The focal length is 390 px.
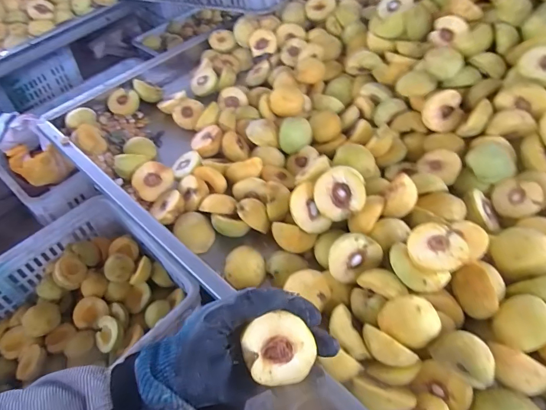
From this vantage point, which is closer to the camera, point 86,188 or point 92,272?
point 92,272

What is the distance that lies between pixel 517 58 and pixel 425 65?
12.2 cm

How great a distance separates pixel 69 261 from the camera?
0.732 m

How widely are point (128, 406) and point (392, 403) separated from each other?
0.239 m

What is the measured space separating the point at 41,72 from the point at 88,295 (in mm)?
959

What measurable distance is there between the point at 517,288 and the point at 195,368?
1.151ft

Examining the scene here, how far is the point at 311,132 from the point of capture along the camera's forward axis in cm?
63.2

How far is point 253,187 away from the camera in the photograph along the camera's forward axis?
566 millimetres

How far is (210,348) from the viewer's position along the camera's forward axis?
307mm

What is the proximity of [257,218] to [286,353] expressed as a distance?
0.244m

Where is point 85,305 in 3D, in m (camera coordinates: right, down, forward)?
(-0.353, 0.188, 0.708)

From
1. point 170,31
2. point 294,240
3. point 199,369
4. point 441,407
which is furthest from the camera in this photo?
point 170,31

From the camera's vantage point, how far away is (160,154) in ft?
2.328

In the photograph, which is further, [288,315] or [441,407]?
[441,407]

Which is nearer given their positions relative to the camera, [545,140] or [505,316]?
[505,316]

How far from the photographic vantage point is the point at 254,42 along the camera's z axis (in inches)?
32.03

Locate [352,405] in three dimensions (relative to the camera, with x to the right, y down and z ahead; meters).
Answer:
(0.076, 0.192, 0.373)

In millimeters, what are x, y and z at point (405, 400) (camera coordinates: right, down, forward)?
(127, 187, 377)

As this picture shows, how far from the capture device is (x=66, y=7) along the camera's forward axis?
3.379 ft

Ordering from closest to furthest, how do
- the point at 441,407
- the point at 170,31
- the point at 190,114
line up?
the point at 441,407, the point at 190,114, the point at 170,31

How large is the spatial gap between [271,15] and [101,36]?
0.972 m

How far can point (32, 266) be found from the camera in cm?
75.7

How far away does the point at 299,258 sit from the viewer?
0.517 m
